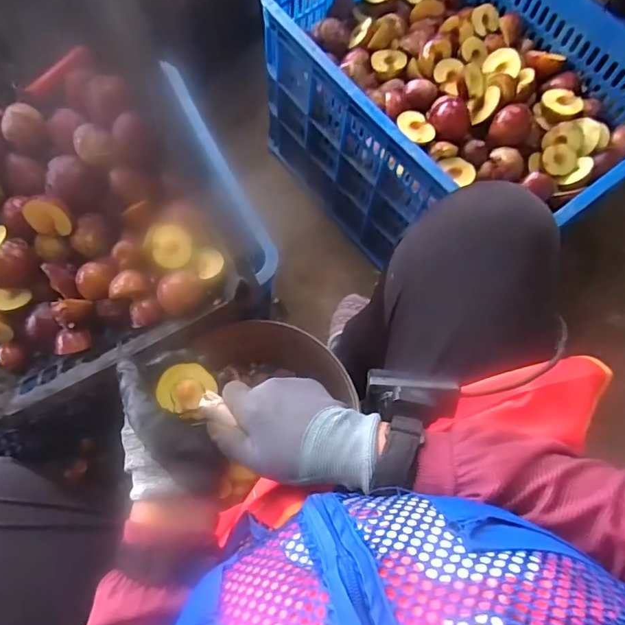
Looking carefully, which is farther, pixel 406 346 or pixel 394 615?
pixel 406 346

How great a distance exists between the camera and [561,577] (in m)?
0.235

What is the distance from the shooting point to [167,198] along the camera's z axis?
1.998 feet

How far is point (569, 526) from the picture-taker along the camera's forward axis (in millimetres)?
308

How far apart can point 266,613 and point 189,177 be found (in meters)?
0.515

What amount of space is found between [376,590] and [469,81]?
0.784m

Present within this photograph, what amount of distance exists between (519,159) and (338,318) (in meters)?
0.361

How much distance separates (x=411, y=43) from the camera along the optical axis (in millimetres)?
858

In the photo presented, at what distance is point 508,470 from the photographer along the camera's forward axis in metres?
0.326

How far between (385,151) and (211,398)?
483 millimetres

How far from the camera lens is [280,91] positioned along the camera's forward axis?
0.844 meters

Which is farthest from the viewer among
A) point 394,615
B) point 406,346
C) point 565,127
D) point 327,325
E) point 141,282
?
point 327,325

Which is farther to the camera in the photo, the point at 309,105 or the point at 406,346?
the point at 309,105

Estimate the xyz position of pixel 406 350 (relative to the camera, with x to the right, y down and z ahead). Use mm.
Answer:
(86, 42, 484)

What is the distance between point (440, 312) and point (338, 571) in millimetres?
281

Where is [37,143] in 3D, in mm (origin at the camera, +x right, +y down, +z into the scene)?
(-334, -199, 573)

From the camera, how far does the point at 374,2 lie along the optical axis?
0.883 metres

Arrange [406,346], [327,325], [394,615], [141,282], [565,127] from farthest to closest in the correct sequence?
1. [327,325]
2. [565,127]
3. [141,282]
4. [406,346]
5. [394,615]

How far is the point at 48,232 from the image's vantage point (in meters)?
0.560

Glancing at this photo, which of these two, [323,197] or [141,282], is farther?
[323,197]

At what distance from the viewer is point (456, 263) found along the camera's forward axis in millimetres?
451

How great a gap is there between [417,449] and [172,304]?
1.076ft

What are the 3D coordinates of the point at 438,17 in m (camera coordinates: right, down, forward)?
(0.191, -0.464, 0.875)
